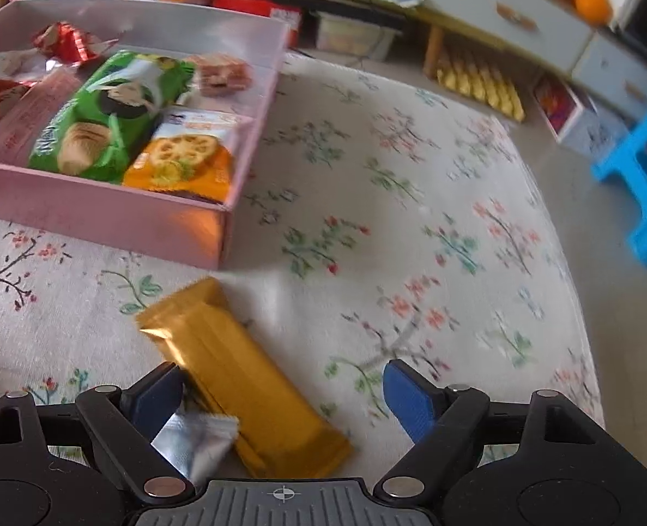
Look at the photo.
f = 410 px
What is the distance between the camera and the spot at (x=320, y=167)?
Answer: 23.8 cm
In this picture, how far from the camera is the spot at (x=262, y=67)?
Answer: 28.2 cm
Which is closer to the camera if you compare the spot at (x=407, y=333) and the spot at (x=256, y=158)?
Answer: The spot at (x=407, y=333)
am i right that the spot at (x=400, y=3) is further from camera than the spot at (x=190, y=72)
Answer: Yes
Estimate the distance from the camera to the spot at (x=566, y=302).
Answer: 22.7 cm
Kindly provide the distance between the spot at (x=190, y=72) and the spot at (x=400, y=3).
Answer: 76.8 cm
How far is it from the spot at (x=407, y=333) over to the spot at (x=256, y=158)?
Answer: 12.9 cm
